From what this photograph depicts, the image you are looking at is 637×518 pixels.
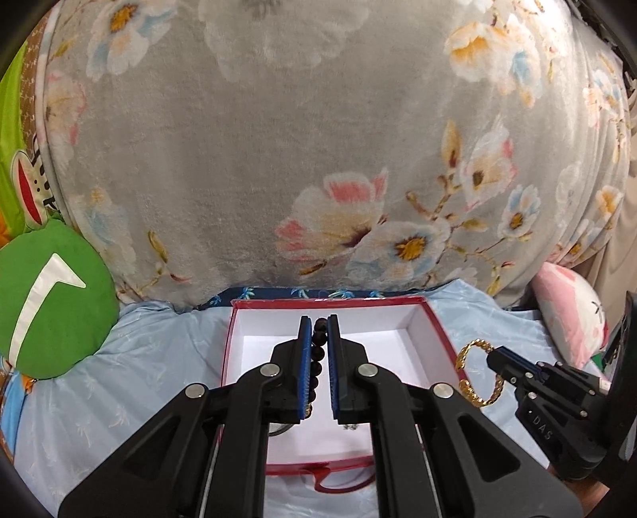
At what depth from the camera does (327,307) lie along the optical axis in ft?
1.27

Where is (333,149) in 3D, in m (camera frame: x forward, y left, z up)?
(0.311, -0.020, 0.149)

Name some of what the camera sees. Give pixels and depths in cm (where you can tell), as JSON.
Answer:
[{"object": "red box", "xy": [235, 318], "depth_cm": 35.0}, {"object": "black bead bracelet", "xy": [318, 351]}, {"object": "green round cushion", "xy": [52, 295]}, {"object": "large grey floral blanket", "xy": [318, 139], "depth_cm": 30.0}]

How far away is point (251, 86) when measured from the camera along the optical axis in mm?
242

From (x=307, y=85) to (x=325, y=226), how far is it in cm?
22.2

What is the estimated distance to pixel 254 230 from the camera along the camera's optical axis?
0.38m

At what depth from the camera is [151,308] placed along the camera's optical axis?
16.80 inches

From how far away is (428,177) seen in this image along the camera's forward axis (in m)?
0.36

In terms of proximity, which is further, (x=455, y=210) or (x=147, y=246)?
(x=455, y=210)

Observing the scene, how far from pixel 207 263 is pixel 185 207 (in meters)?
0.12

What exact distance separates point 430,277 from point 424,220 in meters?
0.19

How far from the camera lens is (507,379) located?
0.13m

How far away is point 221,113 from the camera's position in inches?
10.13

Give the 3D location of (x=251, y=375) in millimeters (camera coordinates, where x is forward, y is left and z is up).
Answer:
(70, 22, -38)

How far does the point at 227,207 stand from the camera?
34.8cm

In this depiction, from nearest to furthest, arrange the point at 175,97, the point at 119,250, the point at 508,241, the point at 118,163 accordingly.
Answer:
the point at 175,97 → the point at 118,163 → the point at 119,250 → the point at 508,241

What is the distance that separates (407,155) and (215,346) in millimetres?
442

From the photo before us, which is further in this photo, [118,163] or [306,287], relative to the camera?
[306,287]
